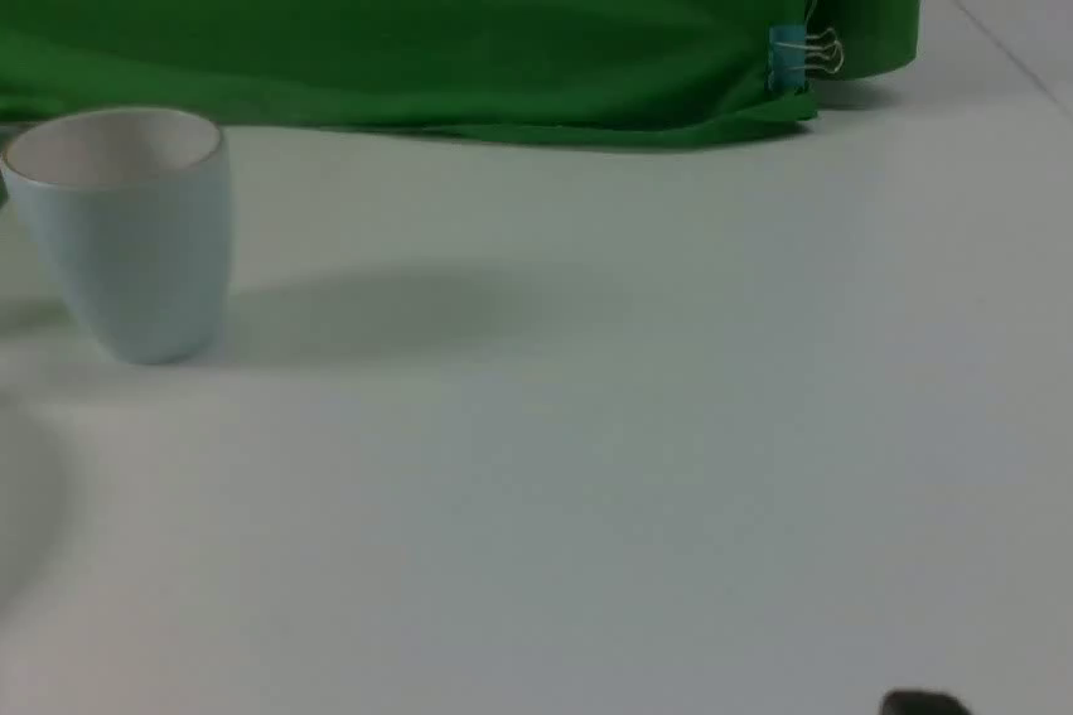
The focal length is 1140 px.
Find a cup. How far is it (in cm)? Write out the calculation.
Position in the image: (124, 273)
Endpoints: (108, 110), (139, 361)
Size in pixels = √((139 − 108)² + (361 − 110)²) = 253 px
Physical size ≈ 9.2 cm
Distance from the camera = focal length × physical size / size in pixels = 1140 × 9.2 / 253 = 41.5 cm
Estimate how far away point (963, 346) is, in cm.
45.8
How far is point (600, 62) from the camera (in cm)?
61.9
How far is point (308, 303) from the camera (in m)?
0.467
